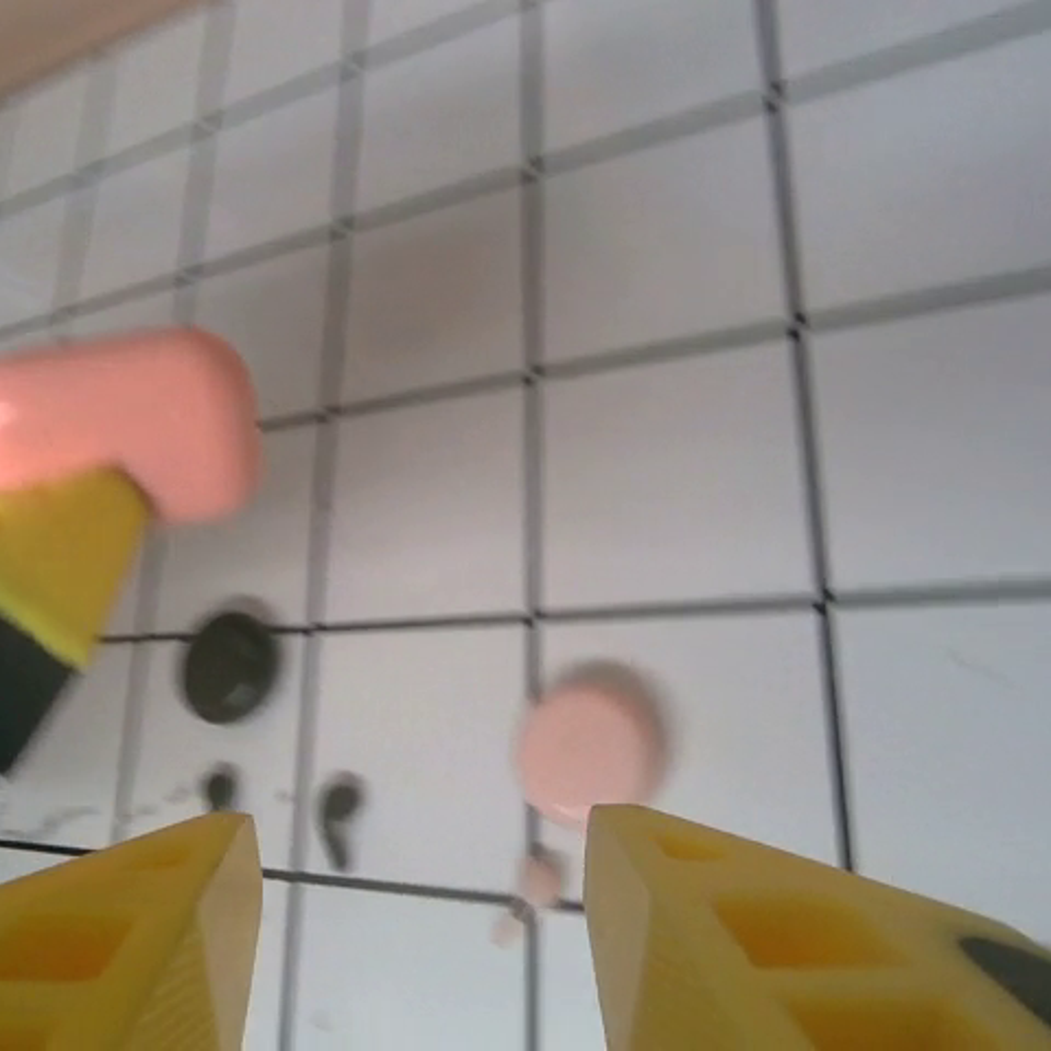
Determine whether the small dark round disk at (231, 666) is narrower than 2 cm.
=> no
